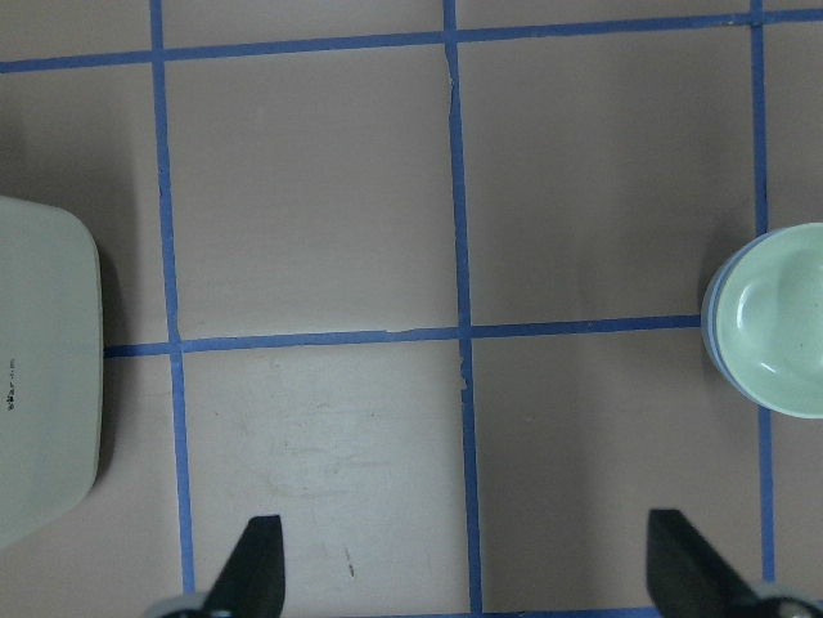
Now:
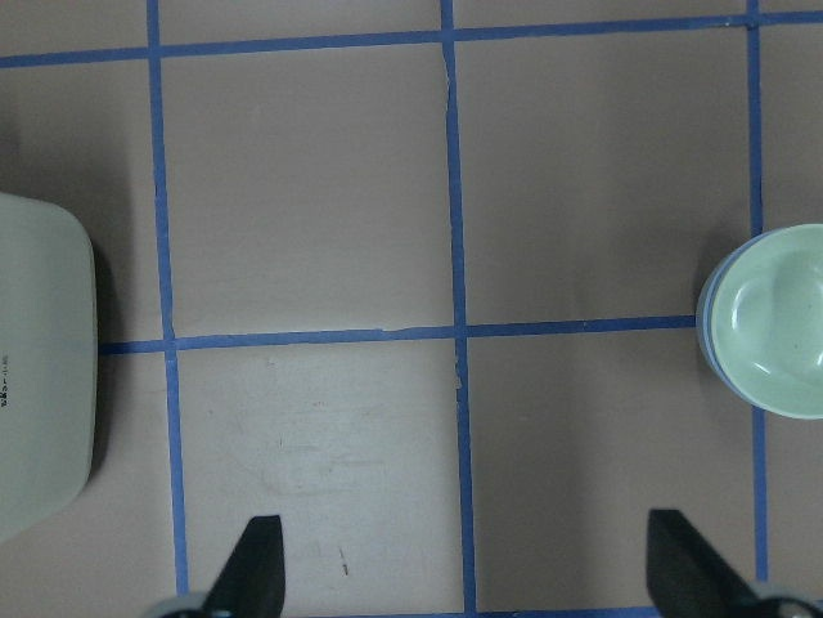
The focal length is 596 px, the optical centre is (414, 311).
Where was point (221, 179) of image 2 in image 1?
[225, 182]
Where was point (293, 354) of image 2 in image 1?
[298, 356]
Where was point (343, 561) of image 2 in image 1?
[349, 563]
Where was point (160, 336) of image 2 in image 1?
[165, 339]
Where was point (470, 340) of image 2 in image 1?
[474, 341]
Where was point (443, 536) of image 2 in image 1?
[448, 537]
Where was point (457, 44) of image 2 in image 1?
[459, 45]
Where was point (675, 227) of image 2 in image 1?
[680, 226]
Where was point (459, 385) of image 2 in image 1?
[464, 386]
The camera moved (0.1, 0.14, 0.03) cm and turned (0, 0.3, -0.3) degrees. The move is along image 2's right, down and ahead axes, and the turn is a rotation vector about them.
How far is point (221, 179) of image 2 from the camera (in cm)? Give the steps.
Match in image 1: (225, 182)
Lens distortion: small
With the camera's turn undone = (225, 182) rotated by (0, -0.3, 0.3) degrees = (222, 181)
Disparity in y = 181 - 179 = 2 px, too small to triangulate
Depth by eye ≈ 48.7 cm
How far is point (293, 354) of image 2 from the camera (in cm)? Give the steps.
Match in image 1: (298, 356)
Lens distortion: small
With the camera's turn undone = (298, 356) rotated by (0, -0.3, 0.3) degrees = (295, 355)
Disparity in x = 295 - 293 = 2 px, too small to triangulate
Depth by eye ≈ 49.0 cm
